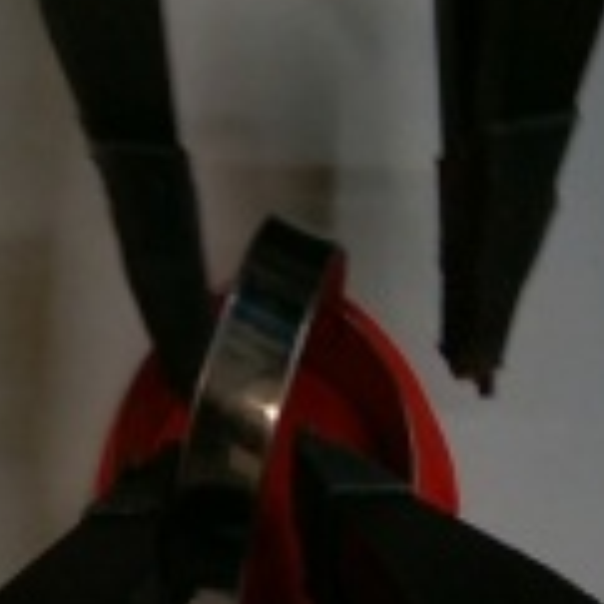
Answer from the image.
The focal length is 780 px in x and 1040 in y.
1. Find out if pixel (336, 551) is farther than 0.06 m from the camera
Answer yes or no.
yes
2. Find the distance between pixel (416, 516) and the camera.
approx. 0.111 m
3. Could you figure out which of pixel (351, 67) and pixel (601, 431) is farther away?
pixel (351, 67)
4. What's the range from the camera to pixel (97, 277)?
approx. 0.203 m
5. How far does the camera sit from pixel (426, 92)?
approx. 0.233 m
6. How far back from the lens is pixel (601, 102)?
approx. 0.236 m
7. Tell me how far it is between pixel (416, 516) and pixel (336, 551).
approx. 0.014 m
